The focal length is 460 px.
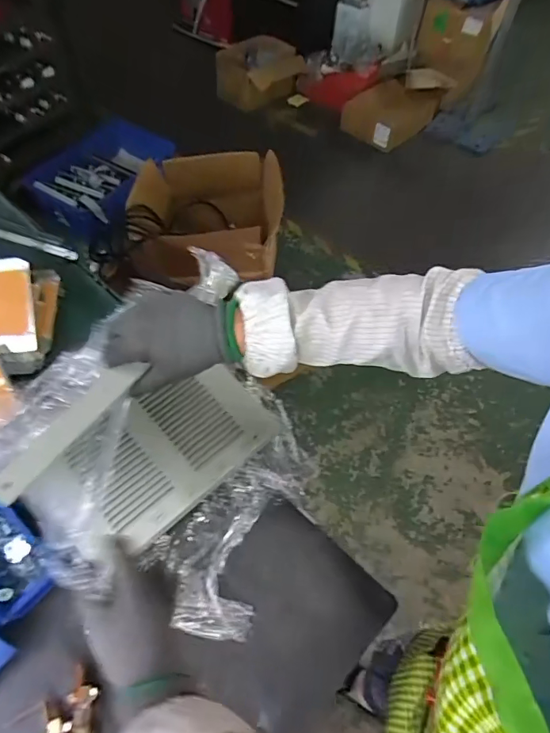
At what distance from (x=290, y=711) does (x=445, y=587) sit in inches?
36.17

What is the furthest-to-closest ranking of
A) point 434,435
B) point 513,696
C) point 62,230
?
point 62,230 > point 434,435 > point 513,696

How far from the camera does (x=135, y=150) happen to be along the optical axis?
2324mm

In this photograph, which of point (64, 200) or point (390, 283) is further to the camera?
point (64, 200)

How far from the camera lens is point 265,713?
22.20 inches

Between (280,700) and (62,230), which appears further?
(62,230)

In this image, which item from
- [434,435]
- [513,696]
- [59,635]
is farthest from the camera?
[434,435]

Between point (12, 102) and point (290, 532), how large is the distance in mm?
2209

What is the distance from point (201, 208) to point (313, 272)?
0.53m

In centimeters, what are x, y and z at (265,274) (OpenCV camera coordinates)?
(-3.7, -32.0, 157.2)

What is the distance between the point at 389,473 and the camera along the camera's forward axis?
58.79 inches

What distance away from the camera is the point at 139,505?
24.67 inches

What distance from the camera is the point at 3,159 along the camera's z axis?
1.95 meters

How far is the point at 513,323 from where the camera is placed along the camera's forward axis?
335mm

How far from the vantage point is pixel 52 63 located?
2.01 meters

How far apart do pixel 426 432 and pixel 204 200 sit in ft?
4.01

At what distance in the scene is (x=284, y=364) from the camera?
438 mm

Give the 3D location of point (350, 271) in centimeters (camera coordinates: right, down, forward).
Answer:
(31.6, -40.5, 193.6)

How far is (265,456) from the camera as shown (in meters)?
0.74

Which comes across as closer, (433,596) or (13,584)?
(13,584)

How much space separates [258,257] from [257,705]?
3.979ft

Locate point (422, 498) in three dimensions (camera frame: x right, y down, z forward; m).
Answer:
(0.458, 0.412, 1.453)

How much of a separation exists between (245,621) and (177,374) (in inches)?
14.94
